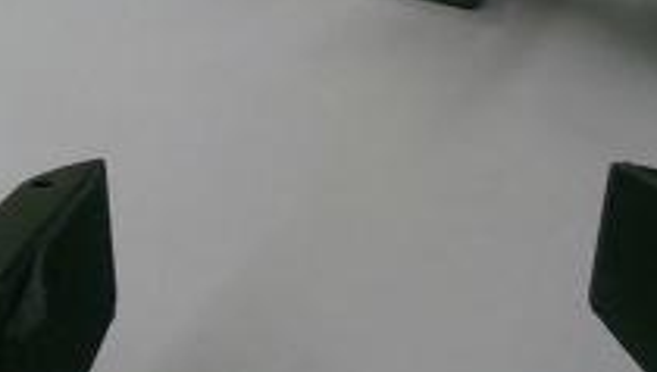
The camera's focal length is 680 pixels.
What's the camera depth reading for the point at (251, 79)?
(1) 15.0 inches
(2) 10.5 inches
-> (2) 10.5 inches
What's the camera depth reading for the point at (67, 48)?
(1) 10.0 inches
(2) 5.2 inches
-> (1) 10.0 inches
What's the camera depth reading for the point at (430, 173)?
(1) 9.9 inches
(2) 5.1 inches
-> (1) 9.9 inches
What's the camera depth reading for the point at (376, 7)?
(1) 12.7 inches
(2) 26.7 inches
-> (1) 12.7 inches
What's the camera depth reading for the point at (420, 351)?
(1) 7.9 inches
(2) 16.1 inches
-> (1) 7.9 inches
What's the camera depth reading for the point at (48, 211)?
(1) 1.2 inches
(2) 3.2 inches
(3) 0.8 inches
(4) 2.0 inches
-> (2) 3.2 inches
